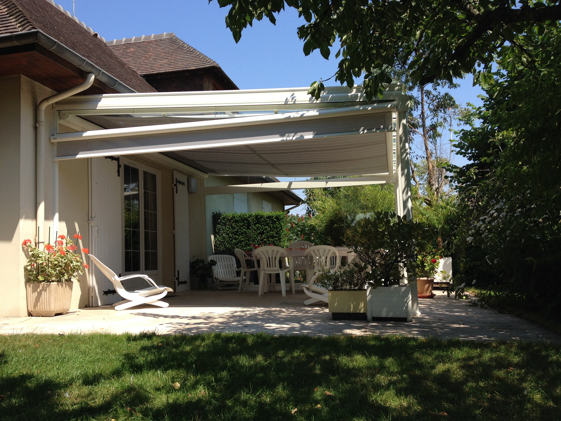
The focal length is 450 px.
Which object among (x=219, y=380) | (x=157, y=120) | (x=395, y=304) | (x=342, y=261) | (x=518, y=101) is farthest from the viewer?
(x=342, y=261)

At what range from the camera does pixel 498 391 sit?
274cm

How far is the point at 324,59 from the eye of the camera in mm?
3957

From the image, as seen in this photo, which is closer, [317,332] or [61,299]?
[317,332]

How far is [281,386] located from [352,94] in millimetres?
3940

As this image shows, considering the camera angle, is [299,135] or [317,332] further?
[299,135]

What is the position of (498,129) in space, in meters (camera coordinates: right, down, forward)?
(4.44, -1.66, 9.27)

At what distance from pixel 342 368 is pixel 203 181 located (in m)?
9.12

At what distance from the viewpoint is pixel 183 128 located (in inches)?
237

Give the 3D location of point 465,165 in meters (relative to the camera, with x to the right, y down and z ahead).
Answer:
(4.97, -1.20, 12.19)

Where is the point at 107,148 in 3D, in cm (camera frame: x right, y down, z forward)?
(-242, -87, 636)

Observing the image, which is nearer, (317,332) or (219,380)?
(219,380)

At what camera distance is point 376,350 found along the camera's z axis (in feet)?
12.2

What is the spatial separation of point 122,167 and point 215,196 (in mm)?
4702

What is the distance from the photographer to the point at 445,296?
8.50 m

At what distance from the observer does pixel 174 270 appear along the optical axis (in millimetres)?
10109

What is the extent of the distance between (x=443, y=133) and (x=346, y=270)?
1831 centimetres

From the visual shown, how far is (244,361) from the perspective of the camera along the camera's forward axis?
3.43 meters

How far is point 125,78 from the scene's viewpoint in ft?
29.8

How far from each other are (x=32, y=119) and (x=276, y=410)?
5.50 m

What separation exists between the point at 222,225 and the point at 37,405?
9923 millimetres

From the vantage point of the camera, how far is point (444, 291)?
939cm

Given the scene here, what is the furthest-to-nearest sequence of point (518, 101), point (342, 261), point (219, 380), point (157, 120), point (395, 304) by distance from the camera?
1. point (342, 261)
2. point (157, 120)
3. point (395, 304)
4. point (518, 101)
5. point (219, 380)
